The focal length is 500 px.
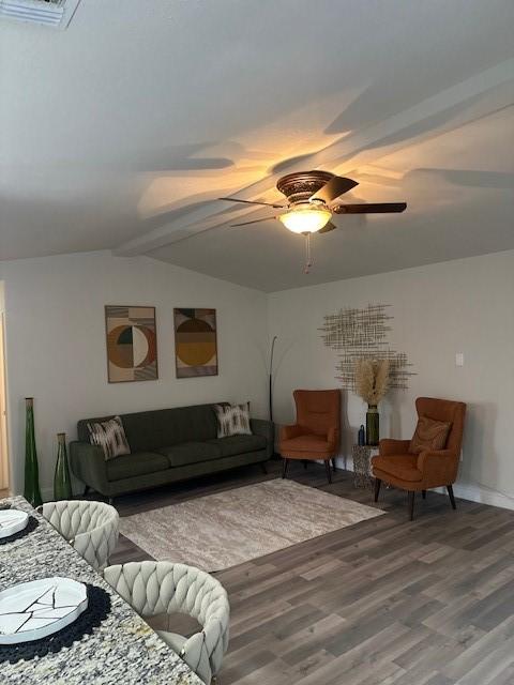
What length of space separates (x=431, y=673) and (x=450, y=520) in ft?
6.71

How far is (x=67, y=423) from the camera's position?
17.0 ft

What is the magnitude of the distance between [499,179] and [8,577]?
327 cm

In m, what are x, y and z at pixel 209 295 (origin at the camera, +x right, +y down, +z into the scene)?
(-0.60, -0.59, 6.33)

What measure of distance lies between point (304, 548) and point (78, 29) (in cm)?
345

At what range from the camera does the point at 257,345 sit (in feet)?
22.4

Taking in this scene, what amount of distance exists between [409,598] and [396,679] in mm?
744

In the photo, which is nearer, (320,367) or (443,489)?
(443,489)

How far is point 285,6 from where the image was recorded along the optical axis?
4.87ft

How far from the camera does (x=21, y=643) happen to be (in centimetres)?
117

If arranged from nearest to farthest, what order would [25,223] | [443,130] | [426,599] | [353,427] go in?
1. [443,130]
2. [426,599]
3. [25,223]
4. [353,427]

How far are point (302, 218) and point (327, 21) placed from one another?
1311 millimetres

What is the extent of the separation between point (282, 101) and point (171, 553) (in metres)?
3.09

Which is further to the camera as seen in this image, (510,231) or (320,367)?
(320,367)

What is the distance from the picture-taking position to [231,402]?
6.52 meters

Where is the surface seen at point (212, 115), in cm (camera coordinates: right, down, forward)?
(-19, -98, 215)

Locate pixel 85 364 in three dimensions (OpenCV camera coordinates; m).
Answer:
(-1.82, 0.23, 5.31)

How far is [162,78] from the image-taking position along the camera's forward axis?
1769 mm

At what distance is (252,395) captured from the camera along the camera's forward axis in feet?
22.1

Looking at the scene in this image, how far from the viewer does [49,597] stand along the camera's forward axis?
4.41 feet

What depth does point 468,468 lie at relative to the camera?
4.66 m

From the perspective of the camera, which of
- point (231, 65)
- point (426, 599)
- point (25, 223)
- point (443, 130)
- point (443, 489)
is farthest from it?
point (443, 489)

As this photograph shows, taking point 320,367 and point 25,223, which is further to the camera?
point 320,367
